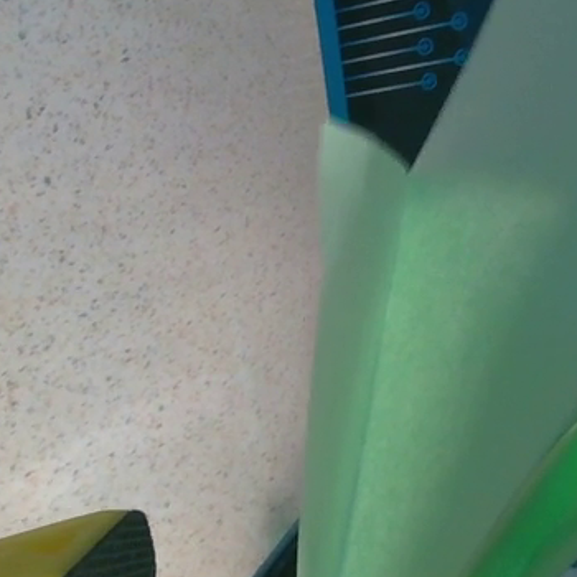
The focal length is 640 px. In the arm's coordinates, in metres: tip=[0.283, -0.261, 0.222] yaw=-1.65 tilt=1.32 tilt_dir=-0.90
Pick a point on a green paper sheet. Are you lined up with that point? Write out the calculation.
Green paper sheet: pixel (534, 290)
Where the gripper would land if lowered vertically: left of the image
Gap right in the image ≈ -0.008 m (measured in the arm's xy plane; from this camera angle, the point appears right of the landing spot)
Gap up in the image ≈ 0.033 m
Image right, in the arm's axes = (cos(yaw), sin(yaw)) = (cos(-1.65), sin(-1.65)) = (-0.079, -0.997)
Image up, in the arm's axes = (-sin(yaw), cos(yaw)) = (0.997, -0.079)
Move = gap right · image right + gap up · image up = -0.008 · (-0.079, -0.997) + 0.033 · (0.997, -0.079) = (0.034, 0.005) m
New position = tip + move = (0.283, -0.261) + (0.034, 0.005) = (0.317, -0.256) m
Length of the move = √(0.034² + 0.005²) = 0.034 m
Lined up (within 0.02 m)? 0.034 ≥ 0.02, so no
